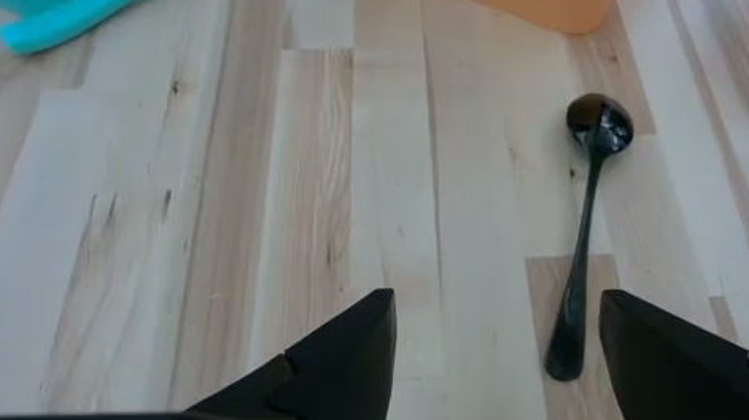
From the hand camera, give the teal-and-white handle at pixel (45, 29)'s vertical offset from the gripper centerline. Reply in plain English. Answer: In the gripper frame, the vertical correction needed to align with the teal-and-white handle at pixel (45, 29) is 2.4 inches up.
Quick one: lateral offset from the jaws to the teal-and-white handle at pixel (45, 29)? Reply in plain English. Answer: The off-center distance of the teal-and-white handle at pixel (45, 29) from the gripper centerline is 9.7 inches left.
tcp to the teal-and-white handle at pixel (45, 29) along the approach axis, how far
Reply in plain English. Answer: The gripper's remaining advance to be level with the teal-and-white handle at pixel (45, 29) is 8.6 inches.
